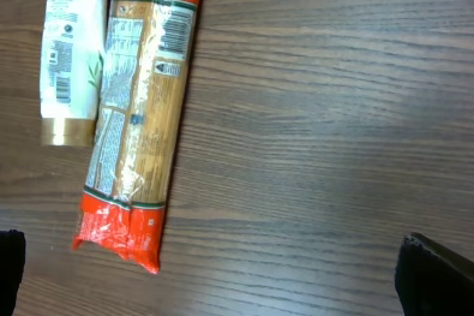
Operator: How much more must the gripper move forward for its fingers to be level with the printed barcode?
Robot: 26.0 centimetres
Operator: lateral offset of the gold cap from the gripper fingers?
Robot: Left 12.8 centimetres
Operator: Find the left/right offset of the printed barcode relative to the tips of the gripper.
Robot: Left 2.9 centimetres
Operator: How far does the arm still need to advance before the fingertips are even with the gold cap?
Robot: 24.5 centimetres
